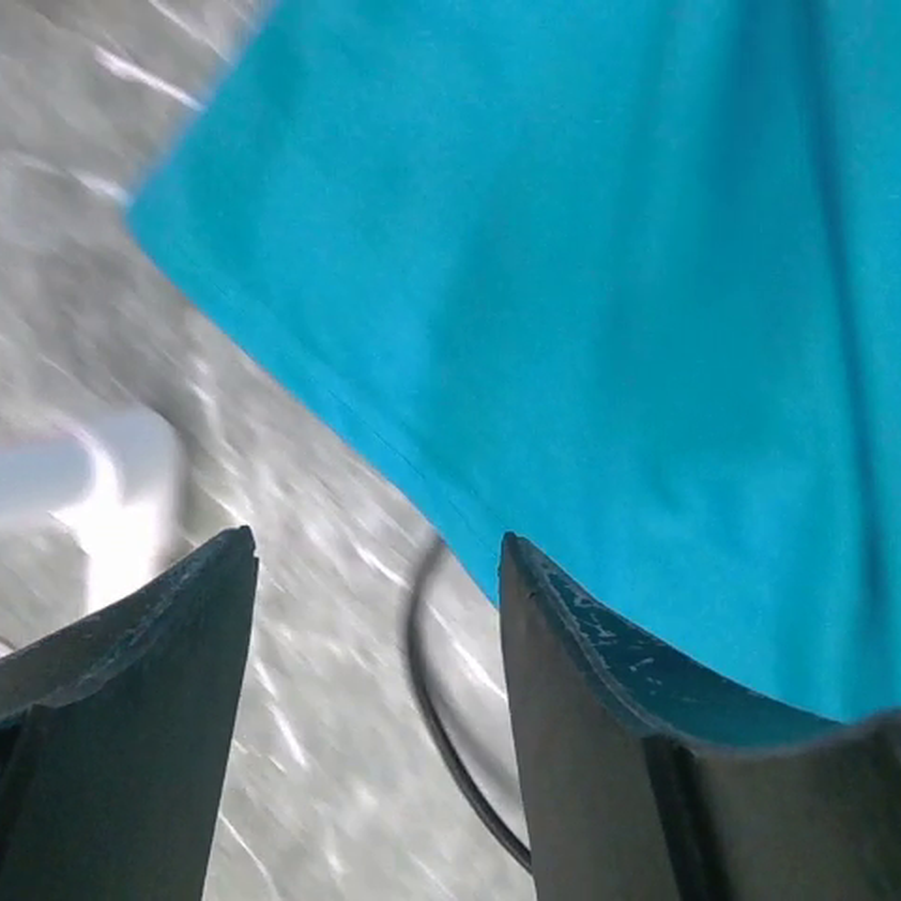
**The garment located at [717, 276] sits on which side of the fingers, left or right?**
Right.

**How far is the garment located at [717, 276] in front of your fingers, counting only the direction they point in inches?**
4.1 inches.

